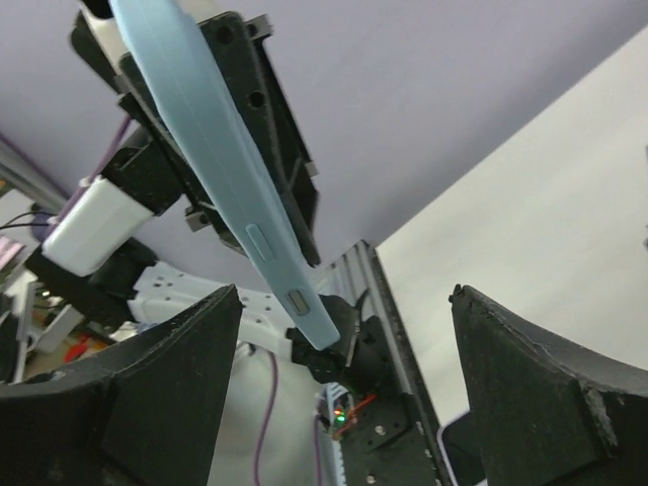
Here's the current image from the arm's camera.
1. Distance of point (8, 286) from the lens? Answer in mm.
It's 676mm away.
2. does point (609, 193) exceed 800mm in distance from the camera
Nope
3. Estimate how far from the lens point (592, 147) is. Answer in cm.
Close to 55.4cm.
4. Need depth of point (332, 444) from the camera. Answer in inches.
22.0in.
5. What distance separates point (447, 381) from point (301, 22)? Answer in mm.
approx 531mm
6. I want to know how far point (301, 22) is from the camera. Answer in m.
I'd say 0.640m.
